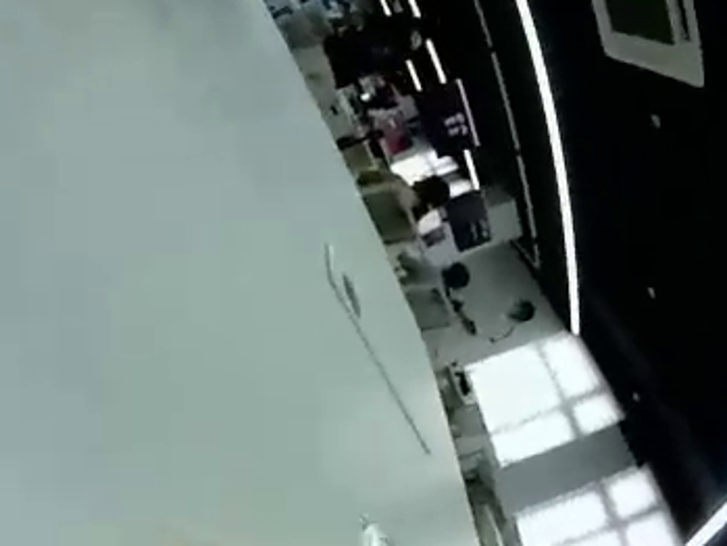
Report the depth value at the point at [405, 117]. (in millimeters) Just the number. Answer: 3540
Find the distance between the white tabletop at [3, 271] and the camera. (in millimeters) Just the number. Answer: 68
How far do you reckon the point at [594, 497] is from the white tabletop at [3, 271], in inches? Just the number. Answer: 216.9
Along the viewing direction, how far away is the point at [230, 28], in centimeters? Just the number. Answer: 35.8
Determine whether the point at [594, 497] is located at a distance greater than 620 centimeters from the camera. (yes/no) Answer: No.
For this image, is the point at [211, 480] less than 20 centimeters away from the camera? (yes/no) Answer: Yes.
